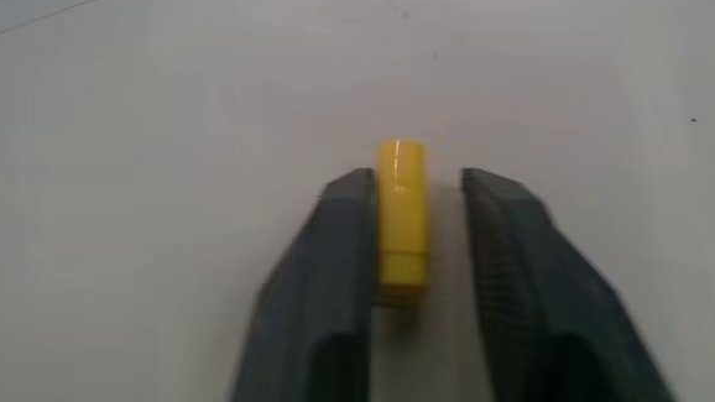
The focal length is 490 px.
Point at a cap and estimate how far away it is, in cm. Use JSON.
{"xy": [400, 220], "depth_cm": 8.8}
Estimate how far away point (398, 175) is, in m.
0.093
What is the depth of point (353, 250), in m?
0.068
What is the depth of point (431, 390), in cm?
8.6
